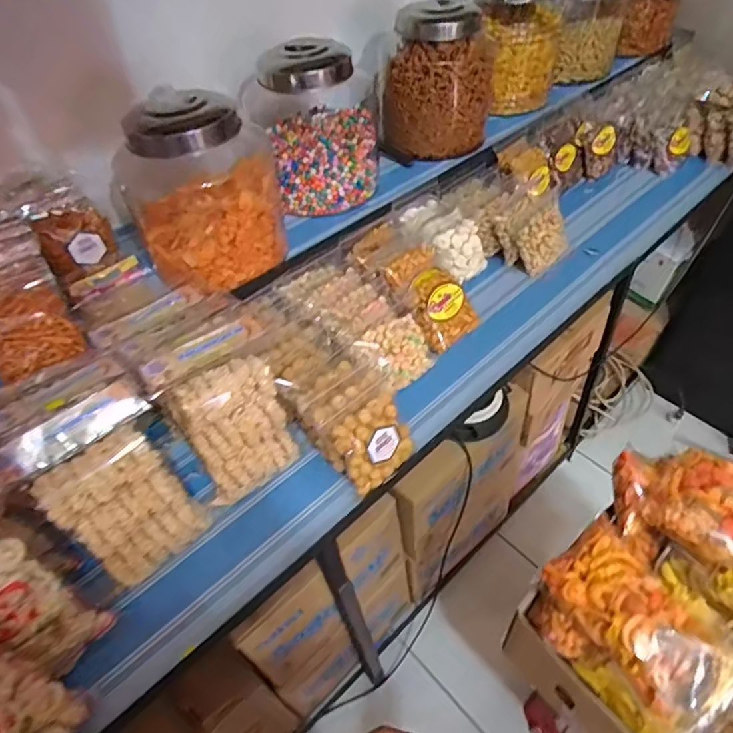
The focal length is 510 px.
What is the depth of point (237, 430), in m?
0.74
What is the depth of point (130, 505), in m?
0.67
